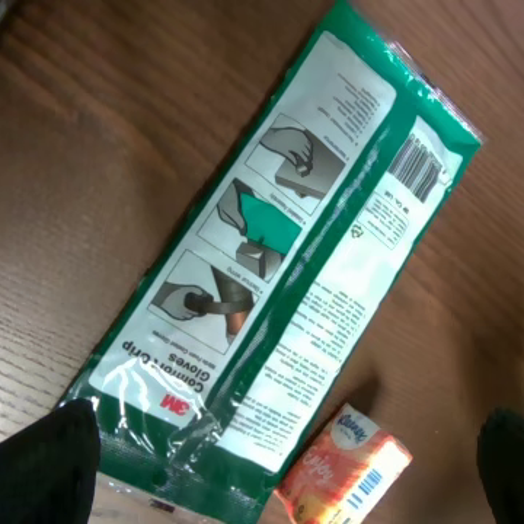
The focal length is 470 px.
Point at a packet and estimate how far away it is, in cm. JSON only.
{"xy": [208, 373], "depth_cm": 26.5}
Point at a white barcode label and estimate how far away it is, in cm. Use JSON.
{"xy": [415, 168], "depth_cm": 30.7}
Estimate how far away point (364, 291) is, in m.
0.302
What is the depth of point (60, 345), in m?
0.248
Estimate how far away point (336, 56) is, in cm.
28.0
